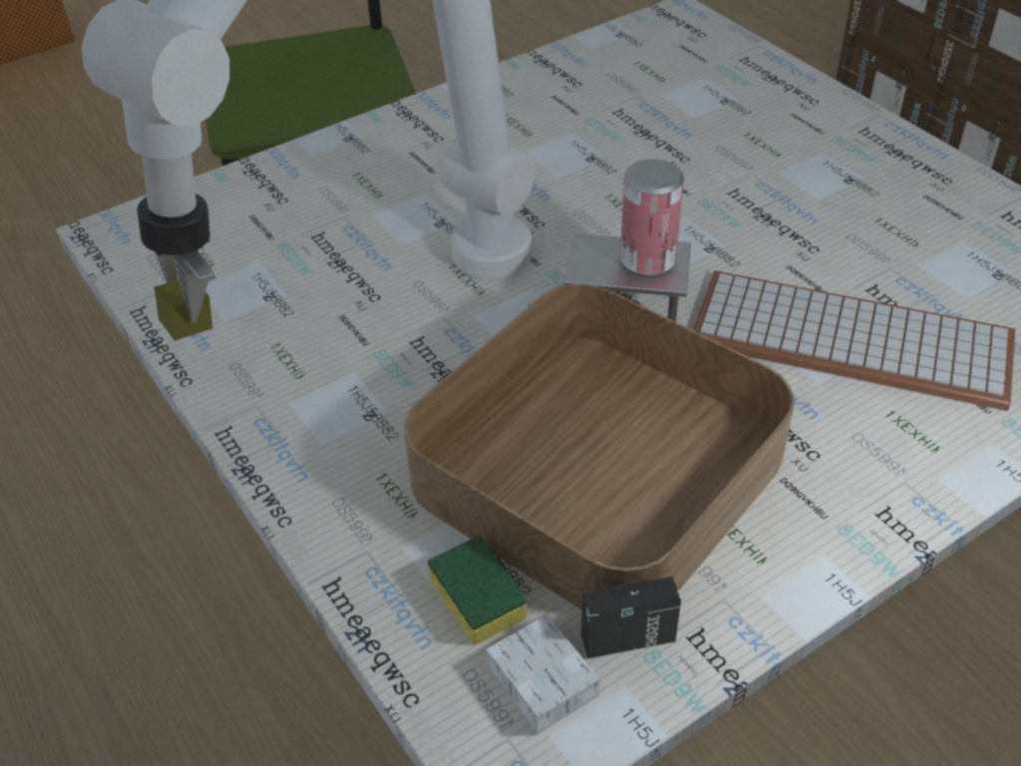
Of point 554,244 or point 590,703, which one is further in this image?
point 554,244

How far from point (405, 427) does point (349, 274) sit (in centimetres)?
37.0

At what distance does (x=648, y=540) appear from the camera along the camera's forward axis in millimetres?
1181

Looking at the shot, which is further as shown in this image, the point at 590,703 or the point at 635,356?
the point at 635,356

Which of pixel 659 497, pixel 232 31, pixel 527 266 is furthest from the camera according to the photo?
pixel 232 31

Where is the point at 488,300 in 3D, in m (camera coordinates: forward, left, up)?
(1.452, 0.028, 0.102)

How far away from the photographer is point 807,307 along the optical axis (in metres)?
1.407

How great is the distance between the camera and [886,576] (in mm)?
1146

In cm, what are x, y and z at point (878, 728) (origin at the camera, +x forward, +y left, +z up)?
(192.0, -60.3, -56.5)

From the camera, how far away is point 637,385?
1336 millimetres

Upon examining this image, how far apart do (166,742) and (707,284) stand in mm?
1181

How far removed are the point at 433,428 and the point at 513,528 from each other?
0.609ft

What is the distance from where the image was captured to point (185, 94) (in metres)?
0.920

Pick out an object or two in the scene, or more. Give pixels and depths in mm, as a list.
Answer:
- keyboard (860, 339): 1361 mm
- bin (598, 443): 1275 mm

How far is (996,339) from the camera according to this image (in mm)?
1355

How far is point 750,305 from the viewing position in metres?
1.407

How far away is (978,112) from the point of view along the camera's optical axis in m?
2.868

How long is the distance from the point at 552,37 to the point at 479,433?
2.520 meters
